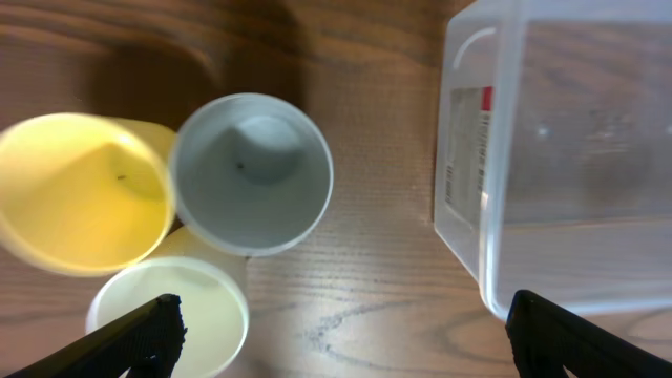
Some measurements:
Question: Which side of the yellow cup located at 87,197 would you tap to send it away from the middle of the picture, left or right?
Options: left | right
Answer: right

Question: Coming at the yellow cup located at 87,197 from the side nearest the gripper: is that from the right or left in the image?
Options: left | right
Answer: right

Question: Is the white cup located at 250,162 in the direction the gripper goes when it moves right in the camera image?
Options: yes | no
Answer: no

